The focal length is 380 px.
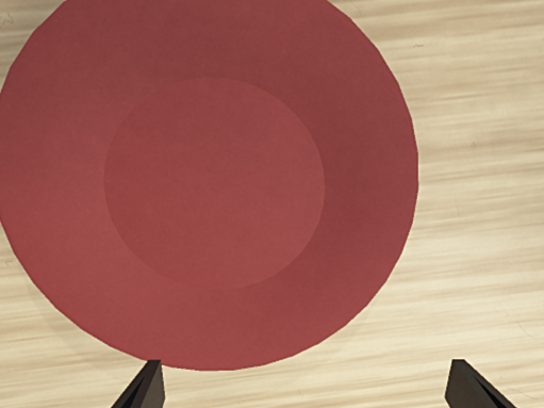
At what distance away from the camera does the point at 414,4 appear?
0.173 m

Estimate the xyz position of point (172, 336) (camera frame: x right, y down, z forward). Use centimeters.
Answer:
(-5.3, 7.0, 19.9)

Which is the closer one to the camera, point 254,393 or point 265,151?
point 265,151

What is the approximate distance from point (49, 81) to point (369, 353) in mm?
218

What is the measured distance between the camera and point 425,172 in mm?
196

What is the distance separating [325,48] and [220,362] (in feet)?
0.534

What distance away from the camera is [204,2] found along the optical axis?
0.153 metres

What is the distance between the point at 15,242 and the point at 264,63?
137 mm

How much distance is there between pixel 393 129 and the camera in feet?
0.559

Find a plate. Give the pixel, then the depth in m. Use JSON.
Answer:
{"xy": [203, 165], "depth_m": 0.184}

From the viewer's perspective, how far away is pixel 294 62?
0.545 ft

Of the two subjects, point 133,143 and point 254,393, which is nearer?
point 133,143

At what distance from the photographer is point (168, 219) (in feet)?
0.626

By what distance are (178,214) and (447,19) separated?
0.155m

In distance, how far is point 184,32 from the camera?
0.159 m

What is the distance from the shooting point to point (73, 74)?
159 mm

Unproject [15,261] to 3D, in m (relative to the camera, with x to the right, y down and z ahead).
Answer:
(-0.133, 0.030, 0.196)
